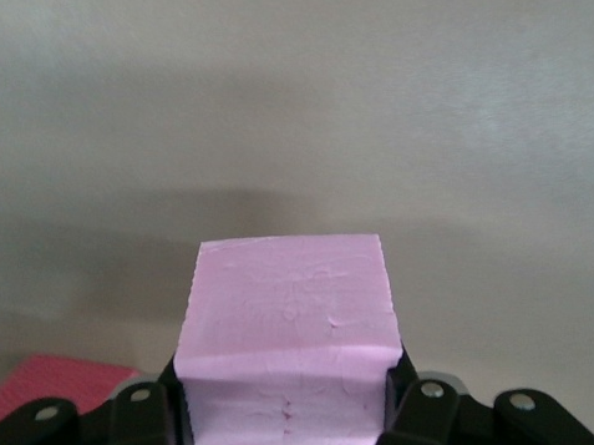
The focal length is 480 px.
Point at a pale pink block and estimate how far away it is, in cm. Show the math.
Position in the image: (290, 338)
Opposite edges: (177, 350), (401, 350)
Size in the image = 401 - 177 = 224 px
Real size ≈ 6.0 cm
Distance from the camera = focal length * real size / size in the image = 480 * 6.0 / 224 = 12.9 cm
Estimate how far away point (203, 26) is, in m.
0.25
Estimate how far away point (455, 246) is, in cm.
26.3
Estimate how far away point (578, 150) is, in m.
0.26
